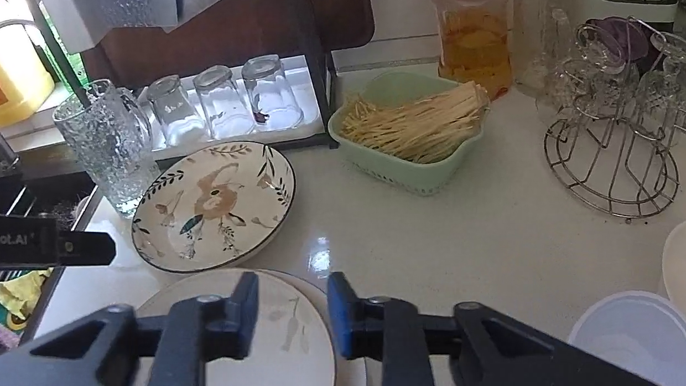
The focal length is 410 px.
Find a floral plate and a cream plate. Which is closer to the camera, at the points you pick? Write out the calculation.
Floral plate: pixel (213, 207), depth ~ 44.1 cm
Cream plate: pixel (285, 329), depth ~ 29.3 cm
Depths: 29.3 < 44.1
Closer to the camera: cream plate
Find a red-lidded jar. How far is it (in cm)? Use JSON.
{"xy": [473, 24], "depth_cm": 41.1}
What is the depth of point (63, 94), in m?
0.745
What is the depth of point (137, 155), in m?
0.438
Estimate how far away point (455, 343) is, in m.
0.081
